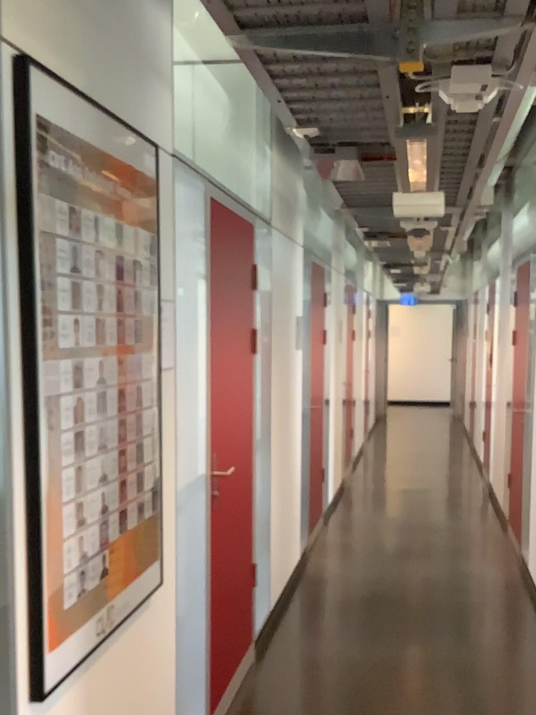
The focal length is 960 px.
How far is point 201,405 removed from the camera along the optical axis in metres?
3.61

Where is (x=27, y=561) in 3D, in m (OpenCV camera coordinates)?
(-0.50, 0.42, 1.97)

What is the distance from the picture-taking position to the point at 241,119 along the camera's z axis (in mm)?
4037

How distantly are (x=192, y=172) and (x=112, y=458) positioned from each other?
1222mm

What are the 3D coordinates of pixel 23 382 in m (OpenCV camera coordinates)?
(-0.50, 0.05, 1.96)

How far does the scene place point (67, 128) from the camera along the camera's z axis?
216 centimetres

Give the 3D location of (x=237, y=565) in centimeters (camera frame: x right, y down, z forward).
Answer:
(-14, 94, 430)

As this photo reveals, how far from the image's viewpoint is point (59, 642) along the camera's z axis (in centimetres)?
210

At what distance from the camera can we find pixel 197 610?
3444mm

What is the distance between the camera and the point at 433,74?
2660 millimetres

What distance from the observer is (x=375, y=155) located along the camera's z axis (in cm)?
411

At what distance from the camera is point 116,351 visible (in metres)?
2.44

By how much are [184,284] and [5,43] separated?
140cm

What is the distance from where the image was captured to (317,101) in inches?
121
